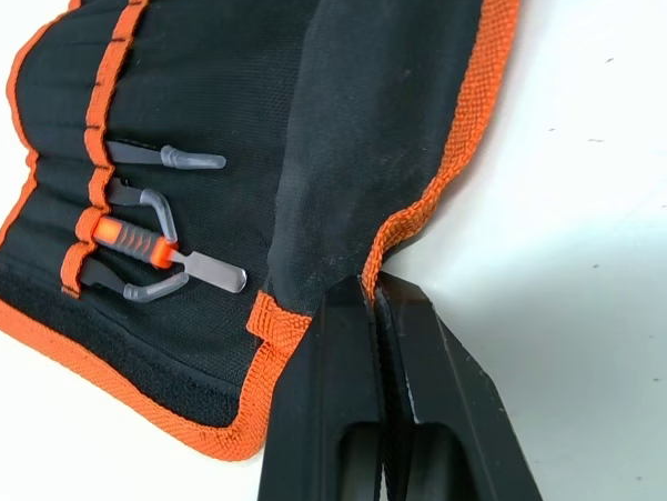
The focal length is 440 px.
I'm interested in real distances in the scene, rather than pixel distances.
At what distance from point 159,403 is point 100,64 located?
12.0 cm

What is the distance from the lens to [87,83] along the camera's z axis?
0.516ft

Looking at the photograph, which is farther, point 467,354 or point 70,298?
point 70,298

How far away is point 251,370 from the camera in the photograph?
111 millimetres

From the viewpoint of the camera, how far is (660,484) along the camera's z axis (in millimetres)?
74

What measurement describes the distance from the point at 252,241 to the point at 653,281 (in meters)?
0.089

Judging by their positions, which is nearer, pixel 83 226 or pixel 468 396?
pixel 468 396

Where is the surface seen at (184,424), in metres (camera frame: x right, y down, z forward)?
(-0.042, 0.049, 0.122)

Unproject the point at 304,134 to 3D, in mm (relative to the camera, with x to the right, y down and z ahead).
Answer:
(-7, -27, 101)

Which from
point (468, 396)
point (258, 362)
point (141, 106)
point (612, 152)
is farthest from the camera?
point (141, 106)

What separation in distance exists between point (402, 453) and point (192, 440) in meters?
0.081

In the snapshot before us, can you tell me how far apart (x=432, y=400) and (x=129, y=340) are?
109mm

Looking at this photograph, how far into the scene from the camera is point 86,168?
0.531 feet

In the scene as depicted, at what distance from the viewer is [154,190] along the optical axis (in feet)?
0.465

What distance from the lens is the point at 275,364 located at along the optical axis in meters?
0.107

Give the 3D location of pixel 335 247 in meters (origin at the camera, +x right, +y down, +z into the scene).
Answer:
(0.000, -0.001, 0.099)

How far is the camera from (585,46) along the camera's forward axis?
85 mm

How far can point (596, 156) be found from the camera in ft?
0.276

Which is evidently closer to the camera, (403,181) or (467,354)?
(467,354)

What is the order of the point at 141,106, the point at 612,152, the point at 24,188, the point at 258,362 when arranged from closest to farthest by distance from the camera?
the point at 612,152 < the point at 258,362 < the point at 141,106 < the point at 24,188

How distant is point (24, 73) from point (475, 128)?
0.614 feet

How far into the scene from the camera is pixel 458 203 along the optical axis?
0.094m
